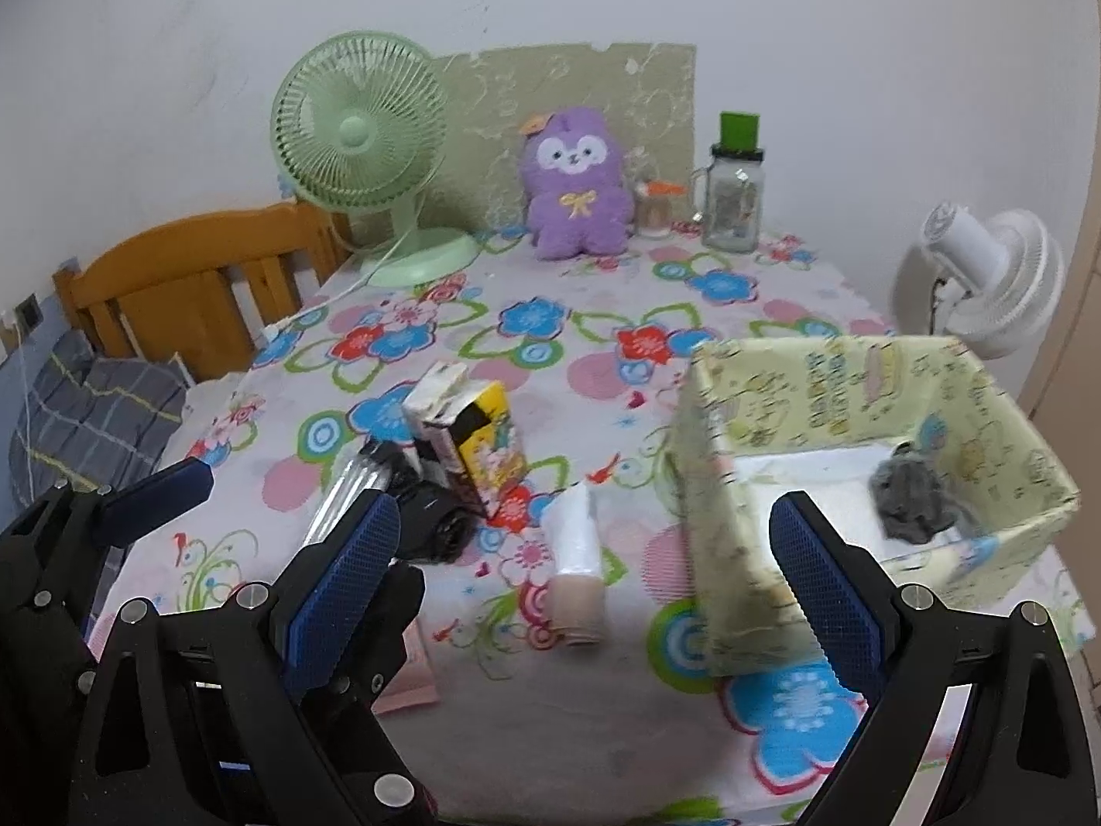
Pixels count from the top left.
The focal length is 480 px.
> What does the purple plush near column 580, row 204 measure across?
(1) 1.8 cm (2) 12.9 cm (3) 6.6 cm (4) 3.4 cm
2
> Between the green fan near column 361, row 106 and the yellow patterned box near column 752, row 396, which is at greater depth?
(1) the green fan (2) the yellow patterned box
1
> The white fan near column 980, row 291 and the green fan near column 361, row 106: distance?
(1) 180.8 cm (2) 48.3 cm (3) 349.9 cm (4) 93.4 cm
4
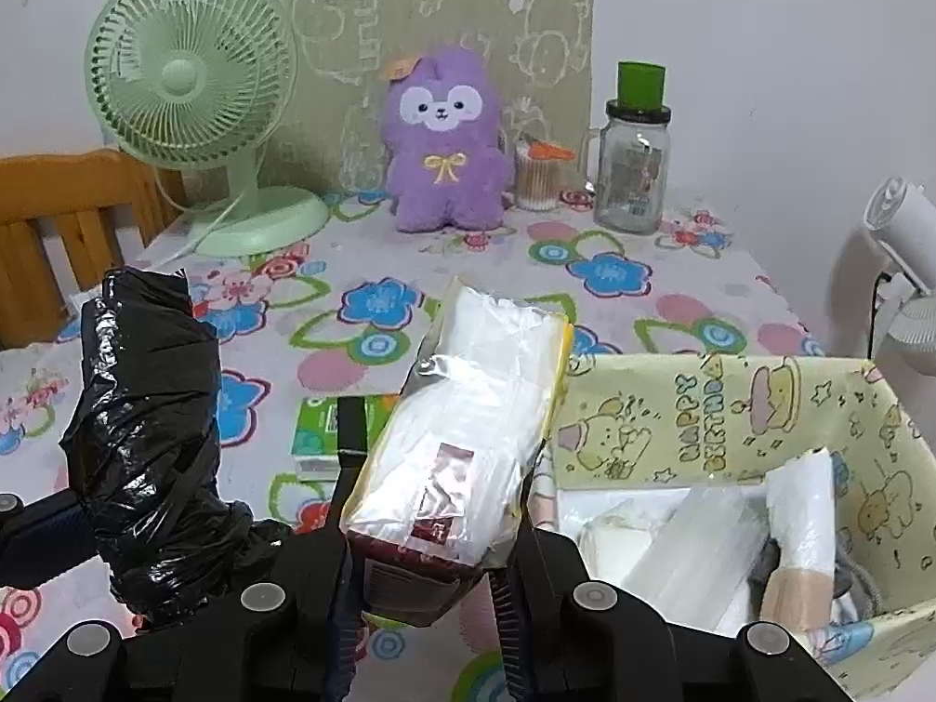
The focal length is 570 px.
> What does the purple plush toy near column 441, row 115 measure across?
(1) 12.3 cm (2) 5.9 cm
1
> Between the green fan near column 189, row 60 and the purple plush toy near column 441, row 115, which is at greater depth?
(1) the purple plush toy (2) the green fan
1
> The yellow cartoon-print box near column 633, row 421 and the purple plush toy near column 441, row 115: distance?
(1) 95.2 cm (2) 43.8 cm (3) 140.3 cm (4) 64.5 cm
2
